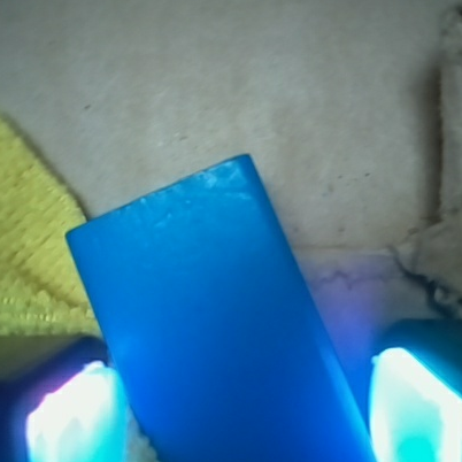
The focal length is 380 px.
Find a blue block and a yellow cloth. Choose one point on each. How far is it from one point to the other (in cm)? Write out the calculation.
Blue block: pixel (244, 406), depth ≈ 6.0 cm
Yellow cloth: pixel (20, 282), depth ≈ 6.3 cm
Offset across the image ≈ 4.3 cm
Depth offset = 6.3 - 6.0 = 0.3 cm
Distance = sqrt(offset across the image^2 + depth offset^2) = sqrt(4.3^2 + 0.3^2) = 4.3 cm
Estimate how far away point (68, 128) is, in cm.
6.9
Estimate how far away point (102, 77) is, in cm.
6.9
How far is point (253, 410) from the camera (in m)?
0.060
